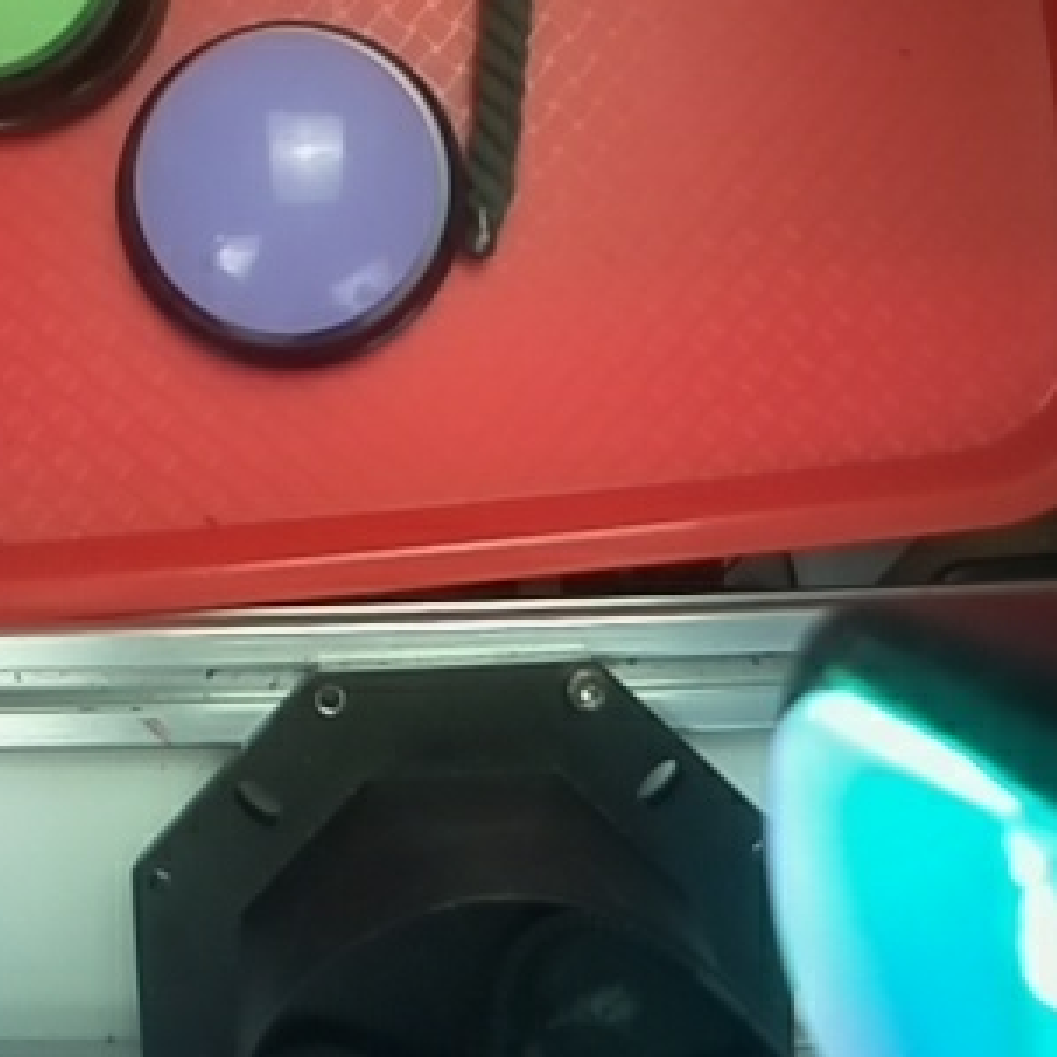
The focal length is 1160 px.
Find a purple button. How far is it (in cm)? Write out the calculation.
Location: (292, 187)
Edges: (264, 354), (314, 25)
Apparent size = √((314 − 264)² + (354 − 25)²) = 333 px
Real size ≈ 8.0 cm
Depth = focal length × real size ÷ apparent size = 1160 × 8.0 ÷ 333 = 27.9 cm
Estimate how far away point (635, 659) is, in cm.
29.5
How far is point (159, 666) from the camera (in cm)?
29.3
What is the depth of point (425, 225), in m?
0.278
